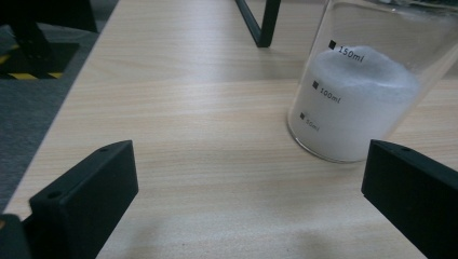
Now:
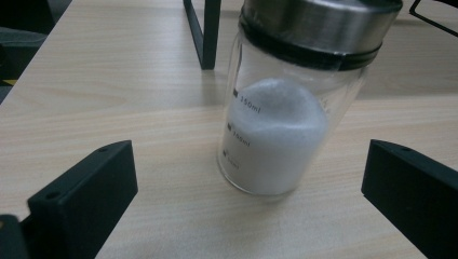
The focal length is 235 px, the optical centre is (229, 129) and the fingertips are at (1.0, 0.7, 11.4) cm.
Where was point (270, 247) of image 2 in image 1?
[336, 212]
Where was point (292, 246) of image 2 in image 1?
[358, 212]
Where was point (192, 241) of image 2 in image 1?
[259, 199]
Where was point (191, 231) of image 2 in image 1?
[259, 190]
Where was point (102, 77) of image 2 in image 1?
[162, 53]
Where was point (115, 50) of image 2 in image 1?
[171, 29]
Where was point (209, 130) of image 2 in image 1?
[273, 100]
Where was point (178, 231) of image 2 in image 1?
[243, 190]
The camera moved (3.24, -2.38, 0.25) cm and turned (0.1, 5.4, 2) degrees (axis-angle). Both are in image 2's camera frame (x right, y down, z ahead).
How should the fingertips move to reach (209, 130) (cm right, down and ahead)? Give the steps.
Same point in image 1: (273, 100)
Lens distortion: small
With the camera's turn undone = (273, 100) rotated by (-0.1, -5.4, -2) degrees = (249, 100)
Shift in x = 249 - 209 = 40 px
Pixels from centre = 249 - 229 = 20 px
Depth = (focal length * move right - pixels from centre * move ahead) / shift = (235 * 3.24 - 20 * 0.25) / 40 = (761.4 - 5) / 40 = 756.4 / 40 = 18.9 cm
Right of the camera = (x - centre x) * depth / focal length = (209 - 229) * 18.9 / 235 = -1.6 cm
Down from the camera = (y - centre y) * depth / focal length = (130 - 129) * 18.9 / 235 = 0.1 cm
From the fingertips = (right, down, depth) - fingertips = (-1.6, 0.1, 18.9) - (1.0, 0.7, 11.4) = (-2.6, -0.6, 7.5) cm
If I closed now, would that point be between the fingertips? no
